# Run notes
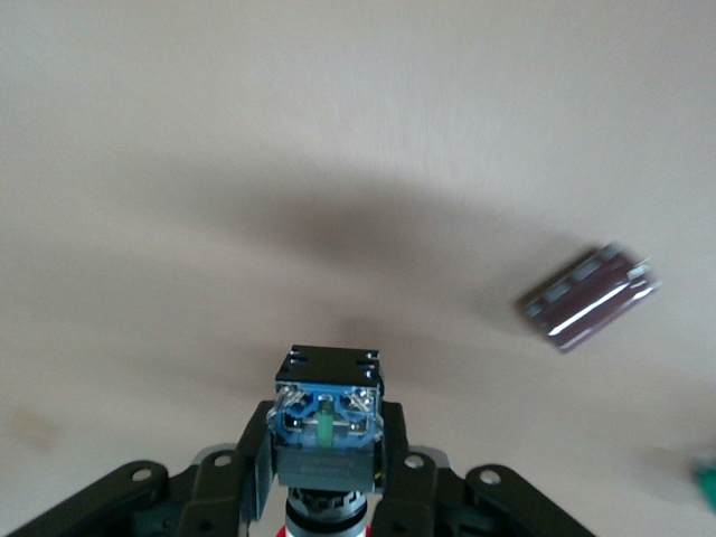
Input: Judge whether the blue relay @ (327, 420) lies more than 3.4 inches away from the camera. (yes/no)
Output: yes
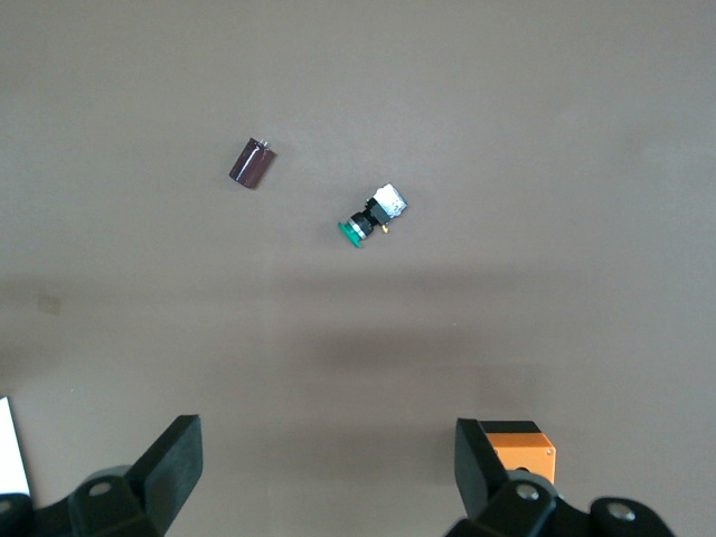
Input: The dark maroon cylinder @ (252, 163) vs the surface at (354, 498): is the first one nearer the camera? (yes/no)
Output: yes
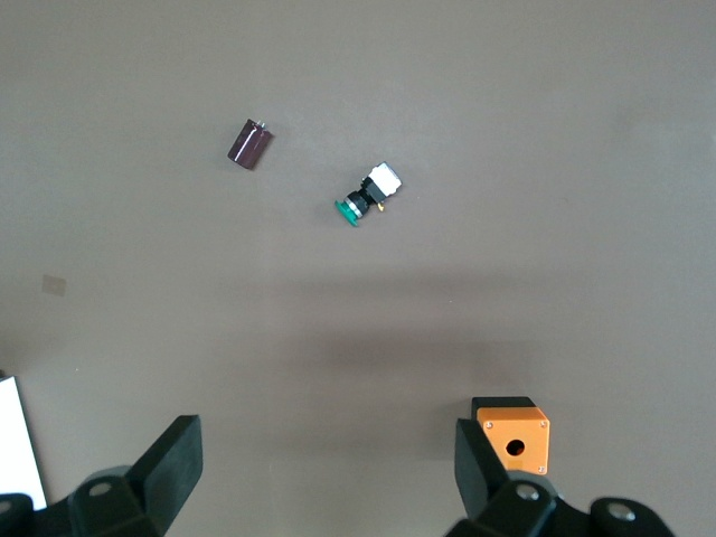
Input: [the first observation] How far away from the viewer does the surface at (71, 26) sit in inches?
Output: 8.1
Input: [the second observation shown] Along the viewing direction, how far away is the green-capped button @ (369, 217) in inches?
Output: 19.6
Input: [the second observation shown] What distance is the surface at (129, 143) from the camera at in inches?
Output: 20.1
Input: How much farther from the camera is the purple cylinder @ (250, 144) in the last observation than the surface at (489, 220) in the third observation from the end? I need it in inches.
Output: 11.2
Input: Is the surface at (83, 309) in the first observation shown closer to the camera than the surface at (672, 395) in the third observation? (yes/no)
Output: yes
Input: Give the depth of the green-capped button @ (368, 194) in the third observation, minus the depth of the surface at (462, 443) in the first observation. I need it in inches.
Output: 10.3
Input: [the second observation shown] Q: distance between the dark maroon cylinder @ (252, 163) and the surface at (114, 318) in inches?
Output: 10.5
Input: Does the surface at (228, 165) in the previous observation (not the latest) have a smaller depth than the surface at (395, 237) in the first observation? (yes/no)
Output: no
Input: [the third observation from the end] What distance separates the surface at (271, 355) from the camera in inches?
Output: 9.3
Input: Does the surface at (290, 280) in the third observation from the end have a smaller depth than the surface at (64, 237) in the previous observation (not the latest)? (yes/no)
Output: yes
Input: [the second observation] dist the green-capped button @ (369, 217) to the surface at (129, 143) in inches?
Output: 11.8
